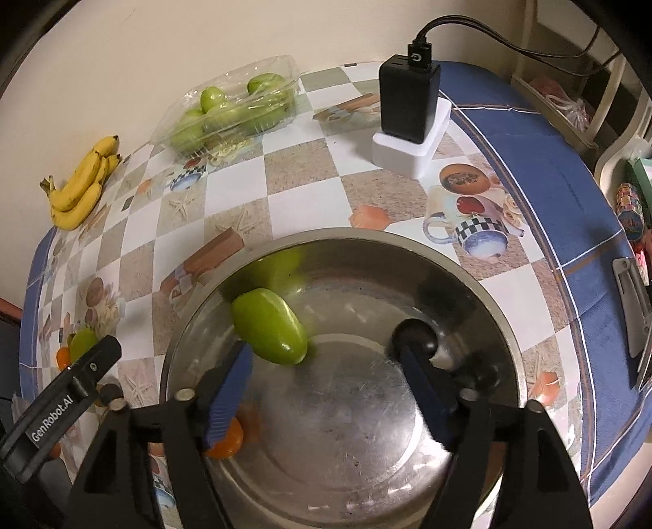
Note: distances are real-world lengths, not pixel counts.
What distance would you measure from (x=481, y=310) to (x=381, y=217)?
10.4cm

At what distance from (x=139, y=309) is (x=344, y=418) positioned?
0.702 feet

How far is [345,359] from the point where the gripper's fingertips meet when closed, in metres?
0.03

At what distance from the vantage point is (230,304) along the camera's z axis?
162 millimetres

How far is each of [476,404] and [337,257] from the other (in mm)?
119

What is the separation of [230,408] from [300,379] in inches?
3.21

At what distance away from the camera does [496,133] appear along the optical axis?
0.672ft

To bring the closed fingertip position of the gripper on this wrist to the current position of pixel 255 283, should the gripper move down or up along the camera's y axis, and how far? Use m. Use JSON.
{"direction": "up", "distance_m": 0.034}

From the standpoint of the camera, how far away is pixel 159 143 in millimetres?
214

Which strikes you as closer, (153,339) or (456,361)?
(456,361)

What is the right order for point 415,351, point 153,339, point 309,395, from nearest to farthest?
point 415,351
point 309,395
point 153,339

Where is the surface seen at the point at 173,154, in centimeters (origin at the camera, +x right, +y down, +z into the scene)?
(-21.8, -18.1, 27.8)

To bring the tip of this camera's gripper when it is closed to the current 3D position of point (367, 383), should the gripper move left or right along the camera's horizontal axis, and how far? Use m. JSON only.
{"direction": "right", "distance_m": 0.026}

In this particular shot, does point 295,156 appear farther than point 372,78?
No

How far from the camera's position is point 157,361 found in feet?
0.58

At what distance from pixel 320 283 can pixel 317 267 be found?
1.2 centimetres

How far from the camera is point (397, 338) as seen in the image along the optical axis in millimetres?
141

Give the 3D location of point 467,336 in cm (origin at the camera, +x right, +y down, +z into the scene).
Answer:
(8.9, 3.5, 13.6)

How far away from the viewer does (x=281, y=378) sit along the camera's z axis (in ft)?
0.52

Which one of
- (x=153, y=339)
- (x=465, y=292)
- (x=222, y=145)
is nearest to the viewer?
(x=465, y=292)

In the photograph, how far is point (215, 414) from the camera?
68 millimetres

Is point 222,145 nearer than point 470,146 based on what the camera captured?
No

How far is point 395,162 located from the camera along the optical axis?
192mm

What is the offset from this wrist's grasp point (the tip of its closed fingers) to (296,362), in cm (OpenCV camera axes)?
(-1.9, 1.6, 2.3)

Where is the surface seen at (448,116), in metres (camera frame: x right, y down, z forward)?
(0.131, -0.174, 0.199)

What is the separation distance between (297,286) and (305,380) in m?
0.06

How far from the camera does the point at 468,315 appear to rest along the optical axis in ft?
0.44
